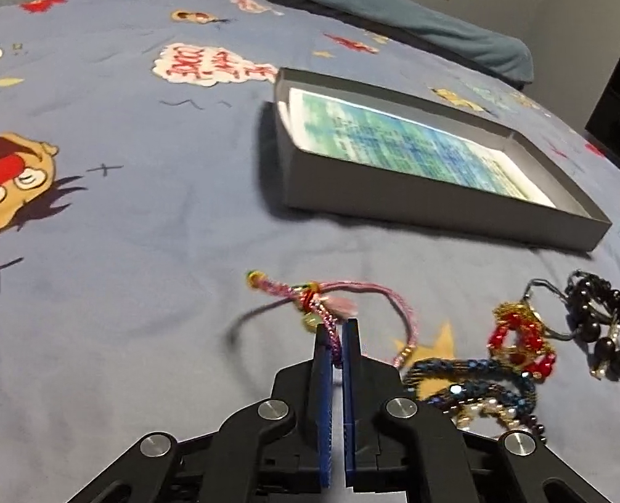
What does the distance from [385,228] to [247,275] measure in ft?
0.312

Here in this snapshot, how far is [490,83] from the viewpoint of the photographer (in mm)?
981

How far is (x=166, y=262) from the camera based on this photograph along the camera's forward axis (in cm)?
15.6

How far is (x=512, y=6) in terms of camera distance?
1.930 metres

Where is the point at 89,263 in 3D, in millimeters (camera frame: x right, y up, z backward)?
(-91, -6, -137)

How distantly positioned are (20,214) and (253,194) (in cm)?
13.1

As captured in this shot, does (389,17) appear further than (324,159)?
Yes

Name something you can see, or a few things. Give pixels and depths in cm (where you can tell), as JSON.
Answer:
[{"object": "pink braided bracelet", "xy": [339, 305]}, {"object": "blue beaded bracelet", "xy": [468, 383]}, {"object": "black bead bracelet", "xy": [600, 322]}, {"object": "shallow grey box", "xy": [418, 193], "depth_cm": 21.4}, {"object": "blue cartoon-print cover", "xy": [92, 229], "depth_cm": 15.3}]

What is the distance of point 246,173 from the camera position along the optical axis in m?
0.231

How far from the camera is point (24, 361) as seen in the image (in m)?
0.096

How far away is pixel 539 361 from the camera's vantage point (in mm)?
164

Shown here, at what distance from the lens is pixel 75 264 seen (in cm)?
13.4

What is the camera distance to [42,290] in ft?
0.385

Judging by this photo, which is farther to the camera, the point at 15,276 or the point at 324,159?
the point at 324,159

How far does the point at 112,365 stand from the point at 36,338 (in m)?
0.031

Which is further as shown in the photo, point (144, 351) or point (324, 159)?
point (324, 159)

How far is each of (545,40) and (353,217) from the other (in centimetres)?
264.3

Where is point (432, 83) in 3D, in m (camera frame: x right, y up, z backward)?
(0.232, 0.324, -0.651)
